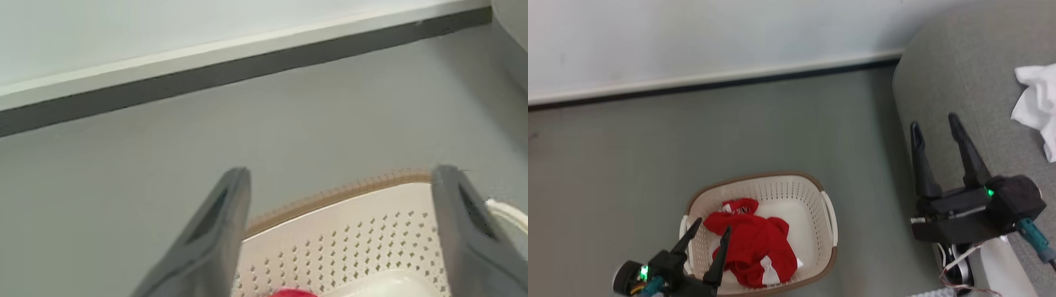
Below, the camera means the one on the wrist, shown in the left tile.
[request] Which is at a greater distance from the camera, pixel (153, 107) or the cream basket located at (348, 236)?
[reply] Pixel (153, 107)
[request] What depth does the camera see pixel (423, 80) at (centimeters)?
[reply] 65.2 centimeters
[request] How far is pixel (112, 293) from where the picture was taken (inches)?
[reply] 17.9 inches
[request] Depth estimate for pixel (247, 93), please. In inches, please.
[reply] 24.9 inches
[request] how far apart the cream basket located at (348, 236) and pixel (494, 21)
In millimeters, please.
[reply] 388 millimeters
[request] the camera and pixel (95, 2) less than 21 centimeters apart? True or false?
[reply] False
